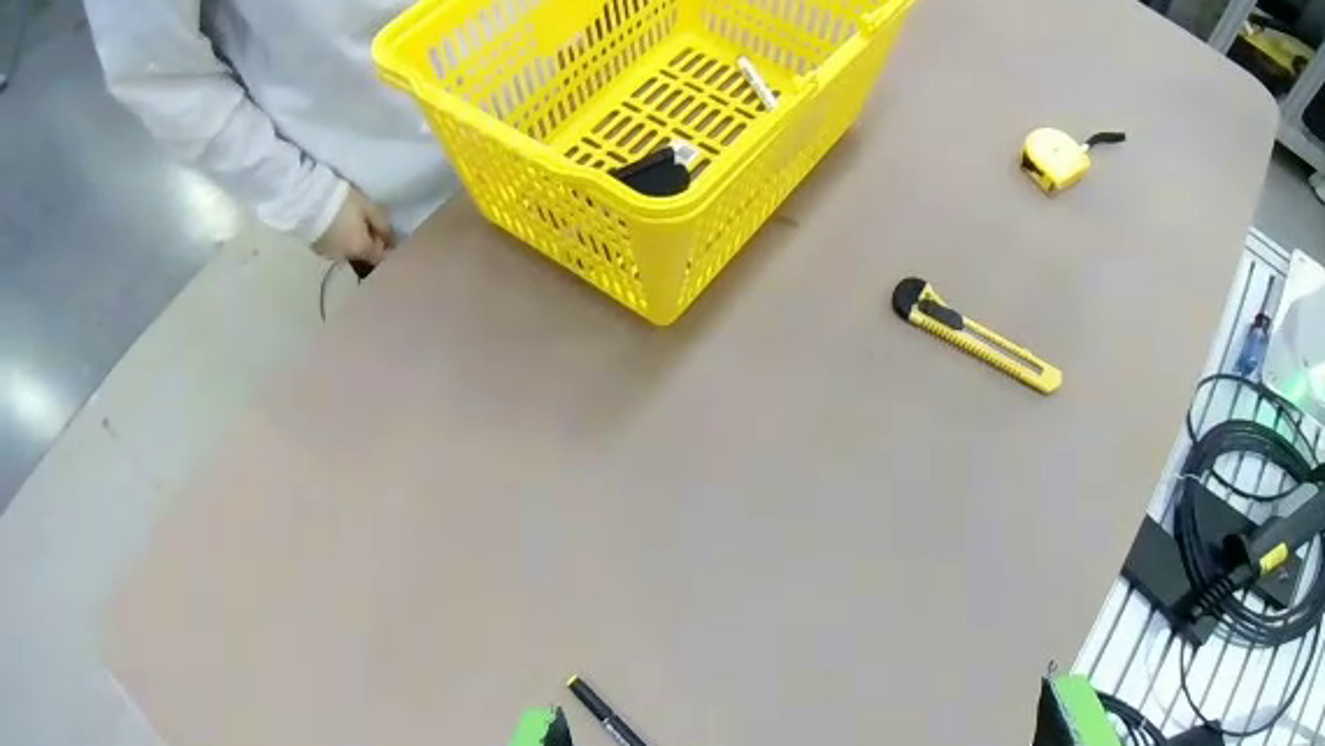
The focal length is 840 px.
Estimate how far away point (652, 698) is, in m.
0.513
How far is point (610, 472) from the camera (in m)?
0.567
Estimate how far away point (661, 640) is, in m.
0.528
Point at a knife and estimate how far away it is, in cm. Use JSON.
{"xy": [977, 333], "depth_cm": 62.2}
